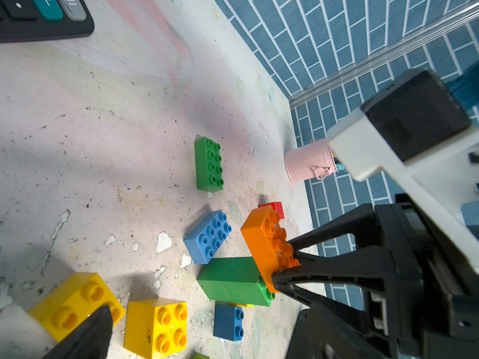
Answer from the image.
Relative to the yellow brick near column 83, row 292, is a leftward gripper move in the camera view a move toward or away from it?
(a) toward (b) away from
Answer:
(a)
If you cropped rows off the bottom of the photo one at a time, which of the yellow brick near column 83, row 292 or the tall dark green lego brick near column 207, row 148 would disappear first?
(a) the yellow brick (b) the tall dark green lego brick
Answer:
(a)
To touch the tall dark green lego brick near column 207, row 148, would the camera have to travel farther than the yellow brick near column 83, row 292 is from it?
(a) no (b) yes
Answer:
(b)
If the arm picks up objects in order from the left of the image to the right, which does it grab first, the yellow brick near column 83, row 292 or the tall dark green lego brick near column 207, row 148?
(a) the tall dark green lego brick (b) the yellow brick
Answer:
(b)
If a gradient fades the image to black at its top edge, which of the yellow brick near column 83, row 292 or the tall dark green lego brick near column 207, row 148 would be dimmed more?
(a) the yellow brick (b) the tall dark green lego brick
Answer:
(b)
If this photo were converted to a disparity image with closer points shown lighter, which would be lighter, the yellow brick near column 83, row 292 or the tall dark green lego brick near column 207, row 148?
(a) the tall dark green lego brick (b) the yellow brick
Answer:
(b)
